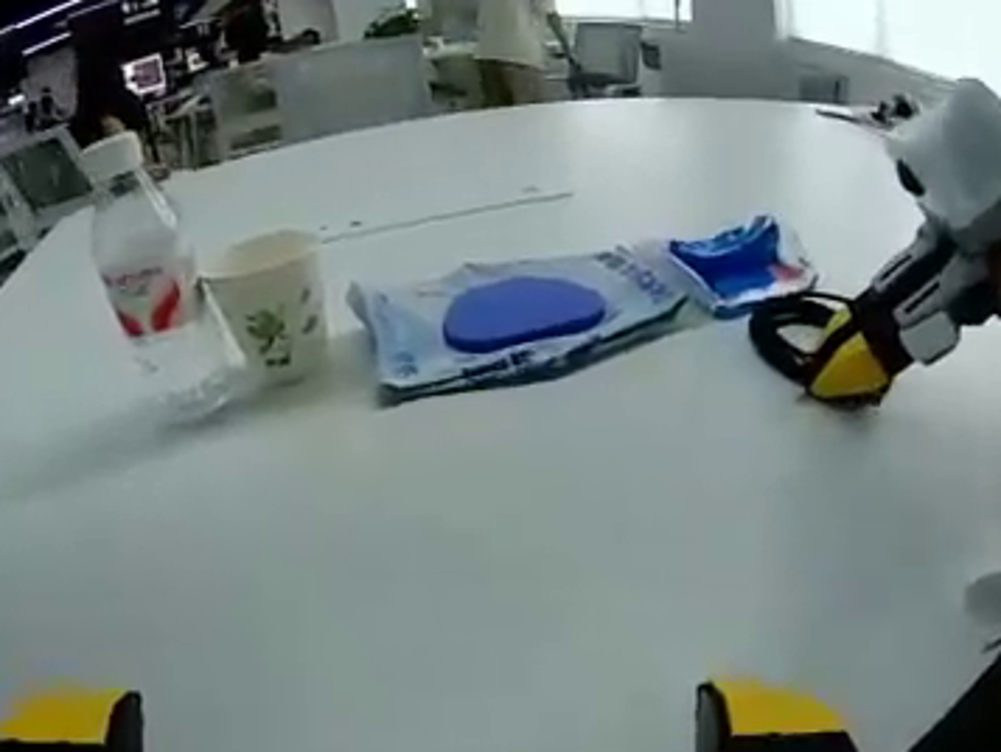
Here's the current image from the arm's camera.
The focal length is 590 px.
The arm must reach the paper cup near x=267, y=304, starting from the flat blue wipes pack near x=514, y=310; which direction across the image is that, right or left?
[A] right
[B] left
B
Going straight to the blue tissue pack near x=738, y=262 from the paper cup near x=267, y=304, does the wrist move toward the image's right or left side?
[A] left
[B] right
B
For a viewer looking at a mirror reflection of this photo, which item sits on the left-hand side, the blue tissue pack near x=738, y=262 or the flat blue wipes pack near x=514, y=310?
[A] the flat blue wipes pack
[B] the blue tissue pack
B
